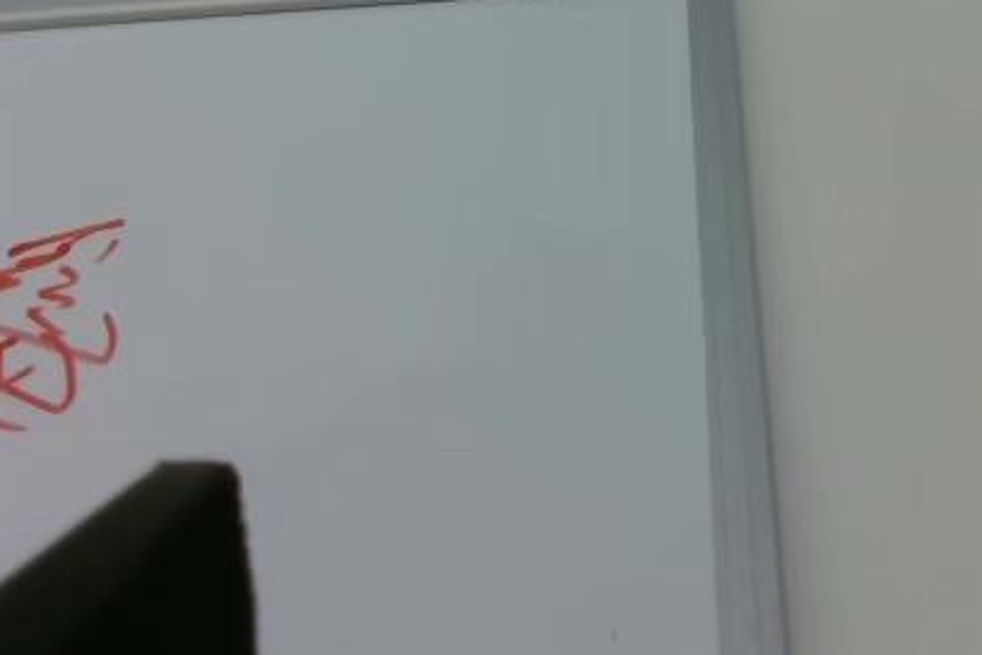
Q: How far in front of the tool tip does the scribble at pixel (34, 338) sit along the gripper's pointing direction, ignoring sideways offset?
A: Still 32.5 centimeters.
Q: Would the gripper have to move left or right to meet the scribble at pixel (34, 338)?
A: left
